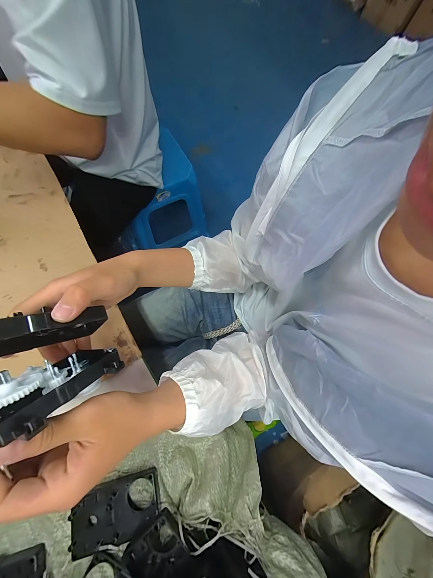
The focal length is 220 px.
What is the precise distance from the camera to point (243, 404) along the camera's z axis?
1.034ft

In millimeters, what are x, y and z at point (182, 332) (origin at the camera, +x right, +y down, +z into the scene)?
(-82, 106, 524)

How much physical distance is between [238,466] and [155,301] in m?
0.344

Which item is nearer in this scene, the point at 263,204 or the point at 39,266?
the point at 263,204

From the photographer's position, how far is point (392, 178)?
0.155 metres

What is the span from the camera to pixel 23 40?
0.902 ft

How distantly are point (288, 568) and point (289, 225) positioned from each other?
342 millimetres

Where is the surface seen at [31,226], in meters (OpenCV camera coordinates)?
(-0.326, -0.110, 0.380)

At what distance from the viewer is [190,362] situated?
12.33 inches

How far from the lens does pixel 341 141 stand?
0.602 feet

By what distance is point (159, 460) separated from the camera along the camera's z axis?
28.2 centimetres

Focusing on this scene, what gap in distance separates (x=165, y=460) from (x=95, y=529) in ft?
0.330

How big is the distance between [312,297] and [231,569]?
30.8cm

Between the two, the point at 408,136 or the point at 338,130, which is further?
the point at 338,130

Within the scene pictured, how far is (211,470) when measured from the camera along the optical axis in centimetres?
27.9

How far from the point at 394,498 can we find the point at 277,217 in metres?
0.274

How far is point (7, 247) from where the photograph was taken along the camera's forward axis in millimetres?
365

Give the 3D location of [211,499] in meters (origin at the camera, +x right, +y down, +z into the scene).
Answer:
(-0.006, 0.249, 0.256)

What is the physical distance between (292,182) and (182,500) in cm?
40.3

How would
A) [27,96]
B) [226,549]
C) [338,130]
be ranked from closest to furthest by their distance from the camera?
1. [338,130]
2. [226,549]
3. [27,96]

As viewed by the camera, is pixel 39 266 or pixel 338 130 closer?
pixel 338 130

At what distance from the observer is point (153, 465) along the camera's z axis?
0.950 feet

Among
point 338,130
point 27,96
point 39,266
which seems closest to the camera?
point 338,130
